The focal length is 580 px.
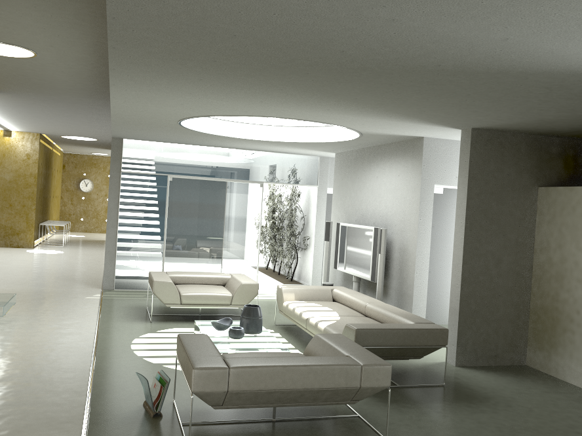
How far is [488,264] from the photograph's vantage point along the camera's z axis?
6.68 m

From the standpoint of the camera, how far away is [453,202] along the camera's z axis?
25.9 feet

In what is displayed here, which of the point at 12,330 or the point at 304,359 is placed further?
the point at 12,330

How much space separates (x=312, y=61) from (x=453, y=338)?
399 cm

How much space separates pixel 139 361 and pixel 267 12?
4.16m

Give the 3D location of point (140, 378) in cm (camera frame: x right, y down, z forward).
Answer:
(-120, 128, 463)

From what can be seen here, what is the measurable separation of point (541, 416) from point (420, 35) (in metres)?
3.64

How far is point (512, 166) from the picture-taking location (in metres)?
6.72

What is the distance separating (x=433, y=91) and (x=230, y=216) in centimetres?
660

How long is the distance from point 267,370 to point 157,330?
3.74 m

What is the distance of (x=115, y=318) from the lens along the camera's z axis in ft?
26.1

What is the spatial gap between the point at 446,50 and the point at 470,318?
156 inches

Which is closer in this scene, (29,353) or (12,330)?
(29,353)

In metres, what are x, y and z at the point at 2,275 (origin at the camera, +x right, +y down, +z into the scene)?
(-5.55, 1.11, 11.15)

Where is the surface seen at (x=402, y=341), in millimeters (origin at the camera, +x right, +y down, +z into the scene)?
(1078, 1199, 5666)

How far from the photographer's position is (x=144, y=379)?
4531 mm

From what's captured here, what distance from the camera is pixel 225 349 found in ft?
19.4

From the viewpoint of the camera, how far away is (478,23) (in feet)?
9.85

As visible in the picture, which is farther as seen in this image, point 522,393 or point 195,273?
point 195,273

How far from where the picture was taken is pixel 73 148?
2172 cm

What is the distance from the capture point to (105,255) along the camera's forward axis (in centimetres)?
1025

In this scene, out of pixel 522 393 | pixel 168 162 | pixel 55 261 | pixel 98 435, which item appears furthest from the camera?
pixel 55 261

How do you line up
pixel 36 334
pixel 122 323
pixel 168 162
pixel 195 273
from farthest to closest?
pixel 168 162, pixel 195 273, pixel 122 323, pixel 36 334
